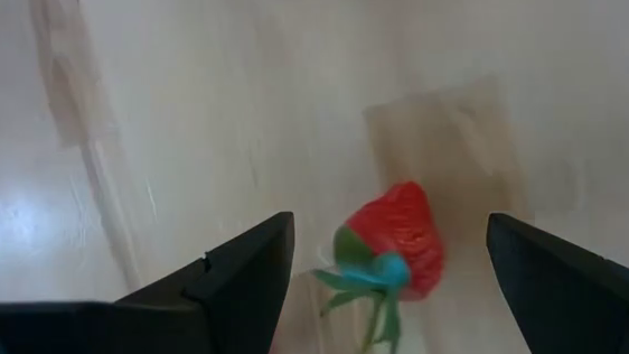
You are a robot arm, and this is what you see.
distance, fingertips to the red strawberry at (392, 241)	1.4 cm
